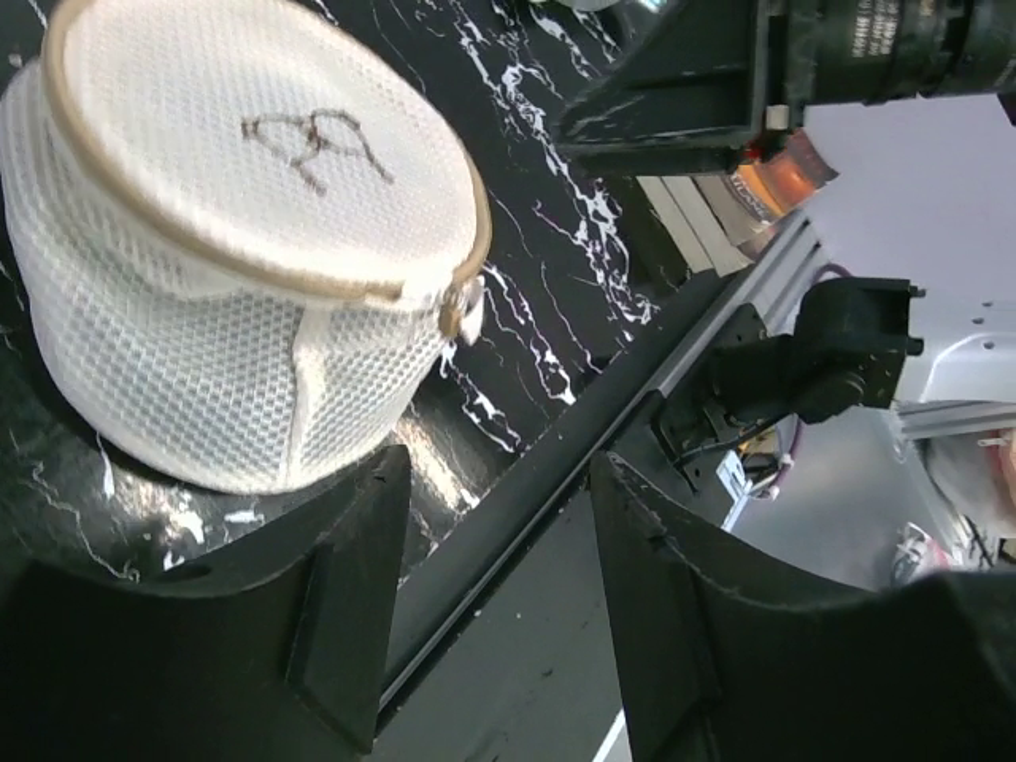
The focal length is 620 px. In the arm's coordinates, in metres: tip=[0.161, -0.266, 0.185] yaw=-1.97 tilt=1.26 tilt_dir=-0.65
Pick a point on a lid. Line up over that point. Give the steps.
Lid: pixel (245, 127)
Spot straight below the gripper: (271, 519)
Offset right in the image: about -0.055 m
Offset up in the image: about 0.123 m
Image right, in the arm's axes = (cos(yaw), sin(yaw)) = (cos(-1.97), sin(-1.97)) = (-0.389, -0.921)
Image up, in the arm's axes = (-sin(yaw), cos(yaw)) = (0.921, -0.389)
Move = offset right * image right + offset up * image up = -0.055 * (-0.389, -0.921) + 0.123 * (0.921, -0.389) = (0.135, 0.003) m
Target = tip + move = (0.161, -0.266) + (0.135, 0.003) = (0.296, -0.263) m
Length of the move = sqrt(0.135^2 + 0.003^2) = 0.135 m
Lined up before moving (within 0.02 m)? 0.135 >= 0.02, so no
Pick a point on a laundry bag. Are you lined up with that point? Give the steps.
Laundry bag: pixel (248, 221)
Spot straight below the gripper: (271, 519)
Offset right in the image: about -0.052 m
Offset up in the image: about 0.079 m
Image right, in the arm's axes = (cos(yaw), sin(yaw)) = (cos(-1.97), sin(-1.97)) = (-0.389, -0.921)
Image up, in the arm's axes = (-sin(yaw), cos(yaw)) = (0.921, -0.389)
Move = offset right * image right + offset up * image up = -0.052 * (-0.389, -0.921) + 0.079 * (0.921, -0.389) = (0.093, 0.017) m
Target = tip + move = (0.161, -0.266) + (0.093, 0.017) = (0.254, -0.249) m
Length of the move = sqrt(0.093^2 + 0.017^2) = 0.095 m
Lined up (within 0.02 m)? 0.095 >= 0.02, so no
